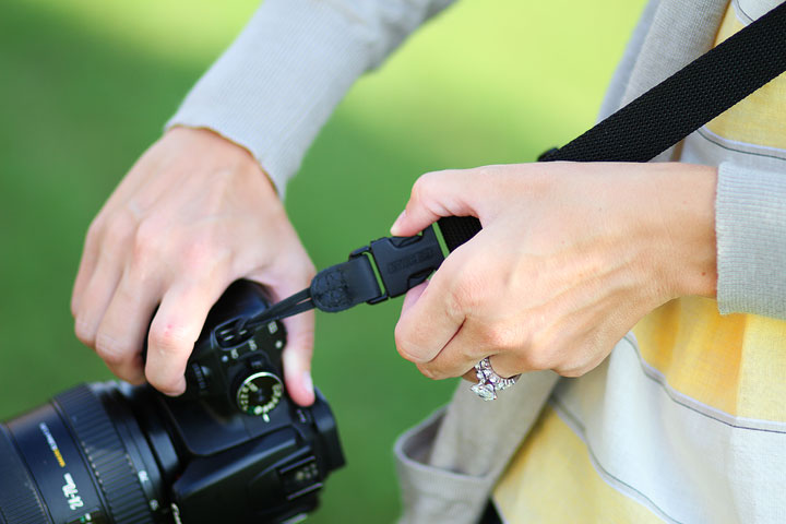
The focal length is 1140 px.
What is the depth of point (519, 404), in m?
0.538
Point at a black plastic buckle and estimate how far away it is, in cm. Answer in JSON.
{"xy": [403, 261], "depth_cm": 49.3}
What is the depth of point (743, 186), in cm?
42.0
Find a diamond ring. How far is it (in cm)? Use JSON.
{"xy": [490, 381], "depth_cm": 47.8}
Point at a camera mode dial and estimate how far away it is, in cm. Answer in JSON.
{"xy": [259, 394], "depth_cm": 54.7}
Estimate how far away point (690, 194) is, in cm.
42.9
